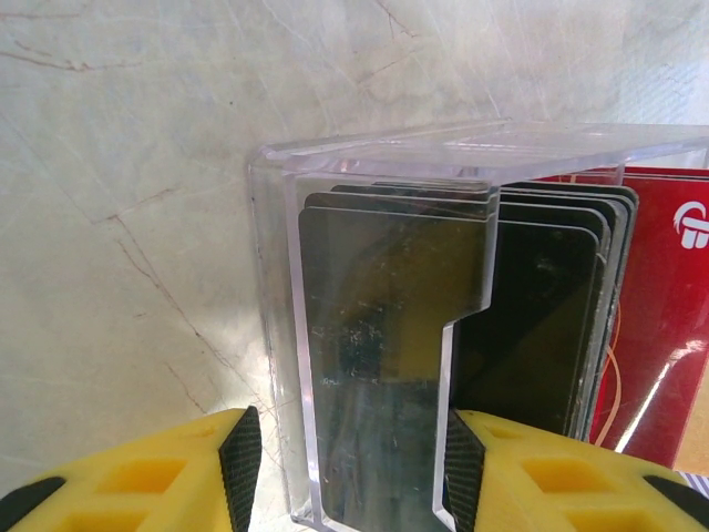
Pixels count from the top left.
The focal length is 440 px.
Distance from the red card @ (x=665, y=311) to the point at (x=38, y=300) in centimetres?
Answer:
13.1cm
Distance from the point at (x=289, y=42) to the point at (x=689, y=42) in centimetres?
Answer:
25.6cm
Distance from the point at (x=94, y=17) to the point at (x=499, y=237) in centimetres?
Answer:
7.2cm
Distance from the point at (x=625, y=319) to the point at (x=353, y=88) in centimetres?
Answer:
8.7cm
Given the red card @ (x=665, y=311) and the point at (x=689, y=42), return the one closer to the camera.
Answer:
the red card @ (x=665, y=311)
